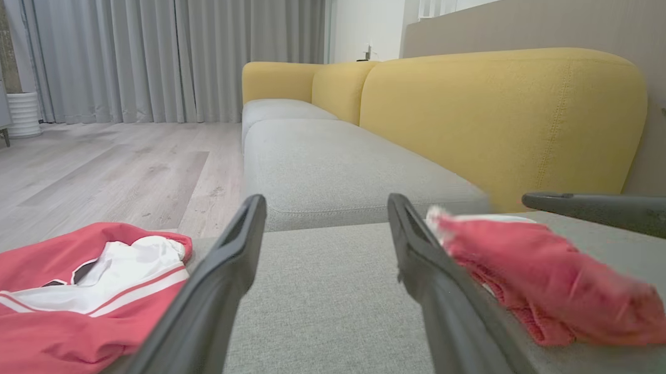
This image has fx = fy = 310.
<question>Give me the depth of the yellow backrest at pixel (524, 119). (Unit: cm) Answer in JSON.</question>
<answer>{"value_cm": 69}</answer>
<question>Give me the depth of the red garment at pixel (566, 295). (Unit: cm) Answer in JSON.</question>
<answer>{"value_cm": 24}</answer>
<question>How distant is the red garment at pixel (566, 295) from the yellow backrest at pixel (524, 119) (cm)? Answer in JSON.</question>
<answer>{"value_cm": 58}</answer>
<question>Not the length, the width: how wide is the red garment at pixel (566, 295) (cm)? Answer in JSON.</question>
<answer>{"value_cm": 8}</answer>
